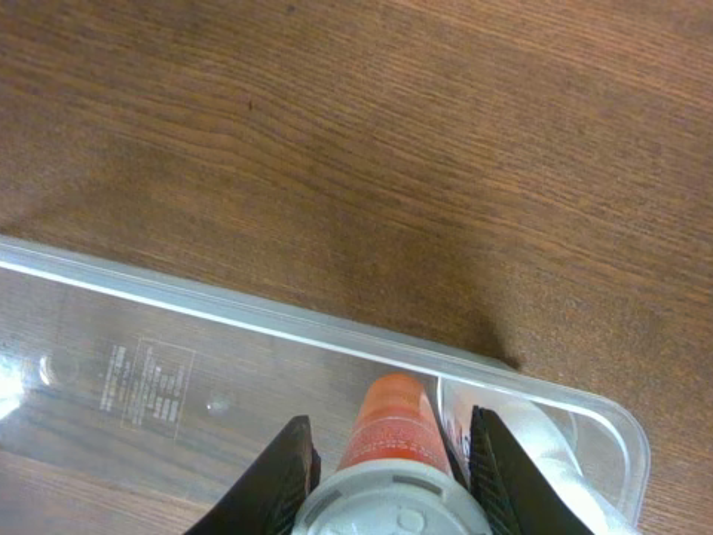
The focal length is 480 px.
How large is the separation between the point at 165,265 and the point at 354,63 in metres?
0.143

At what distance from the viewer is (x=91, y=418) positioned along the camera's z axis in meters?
0.256

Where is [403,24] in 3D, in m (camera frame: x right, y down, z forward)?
(0.024, -0.125, 0.246)

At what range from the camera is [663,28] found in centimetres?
24.1

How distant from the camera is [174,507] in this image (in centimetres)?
25.6

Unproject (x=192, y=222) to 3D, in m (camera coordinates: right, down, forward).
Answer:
(-0.085, -0.024, 0.252)

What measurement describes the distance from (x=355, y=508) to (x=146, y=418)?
21.5cm

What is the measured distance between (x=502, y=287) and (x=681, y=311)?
0.094 metres

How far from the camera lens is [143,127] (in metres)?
0.252

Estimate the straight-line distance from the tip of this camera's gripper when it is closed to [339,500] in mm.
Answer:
18

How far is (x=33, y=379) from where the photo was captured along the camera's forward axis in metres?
0.257

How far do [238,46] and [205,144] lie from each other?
5.3 centimetres

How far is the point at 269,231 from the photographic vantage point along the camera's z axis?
0.251 m

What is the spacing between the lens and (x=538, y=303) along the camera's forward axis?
0.246 meters

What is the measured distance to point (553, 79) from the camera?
24.4 centimetres

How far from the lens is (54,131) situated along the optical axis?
0.254 metres

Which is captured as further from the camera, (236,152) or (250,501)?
(236,152)

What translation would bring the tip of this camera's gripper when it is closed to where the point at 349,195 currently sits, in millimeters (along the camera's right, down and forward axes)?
(-6, -72, 154)

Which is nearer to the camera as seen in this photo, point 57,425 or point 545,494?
point 545,494

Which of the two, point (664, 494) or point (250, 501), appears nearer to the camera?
point (250, 501)

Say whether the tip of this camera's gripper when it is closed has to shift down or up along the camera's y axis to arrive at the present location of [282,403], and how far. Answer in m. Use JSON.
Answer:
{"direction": "down", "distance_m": 0.036}

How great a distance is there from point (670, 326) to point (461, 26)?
0.622ft

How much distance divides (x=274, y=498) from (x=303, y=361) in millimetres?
186

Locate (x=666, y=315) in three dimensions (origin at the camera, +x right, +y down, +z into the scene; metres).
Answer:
(0.161, 0.025, 0.244)

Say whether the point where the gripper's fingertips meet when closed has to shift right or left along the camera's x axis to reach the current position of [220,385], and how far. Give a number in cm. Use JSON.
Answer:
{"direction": "left", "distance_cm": 7.3}
